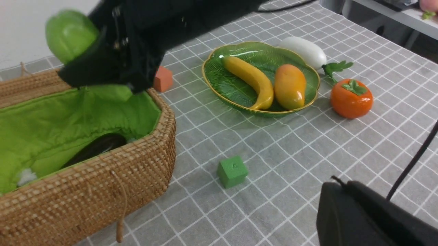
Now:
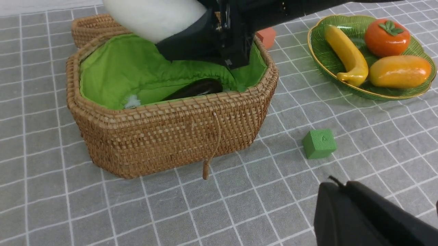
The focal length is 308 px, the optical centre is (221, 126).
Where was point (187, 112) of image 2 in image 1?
[80, 179]
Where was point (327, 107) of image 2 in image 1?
[235, 133]
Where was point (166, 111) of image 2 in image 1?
[57, 183]
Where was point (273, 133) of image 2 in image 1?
[188, 171]
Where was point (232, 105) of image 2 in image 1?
[131, 158]
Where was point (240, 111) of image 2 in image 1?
[141, 162]
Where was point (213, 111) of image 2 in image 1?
[111, 170]
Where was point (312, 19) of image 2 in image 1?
[205, 52]
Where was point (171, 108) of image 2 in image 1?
[62, 178]
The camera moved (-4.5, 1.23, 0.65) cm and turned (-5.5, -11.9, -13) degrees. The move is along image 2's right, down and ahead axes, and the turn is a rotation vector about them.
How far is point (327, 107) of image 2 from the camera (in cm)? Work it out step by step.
In image 1: (235, 133)
Lens distortion: small
Corrected for the turn = (235, 133) rotated by (5.5, 11.9, 13) degrees = (302, 114)
Parallax in x = 302 − 327 = -25 px
Pixels from centre = 302 − 221 = 81 px
Depth = (focal length × move right − pixels from centre × move ahead) / parallax = (308 × (-4.5) − 81 × 0.65) / (-25) = (-1386 − 52.65) / (-25) = -1438.65 / (-25) = 57.5 cm
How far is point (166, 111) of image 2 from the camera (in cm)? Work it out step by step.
In image 1: (57, 183)
Lens distortion: small
Corrected for the turn = (57, 183) rotated by (5.5, 11.9, 13) degrees = (128, 122)
Parallax in x = 128 − 166 = -38 px
Pixels from centre = 128 − 221 = -93 px
Depth = (focal length × move right − pixels from centre × move ahead) / parallax = (308 × (-4.5) − (-93) × 0.65) / (-38) = (-1386 − (-60.45)) / (-38) = -1325.55 / (-38) = 34.9 cm
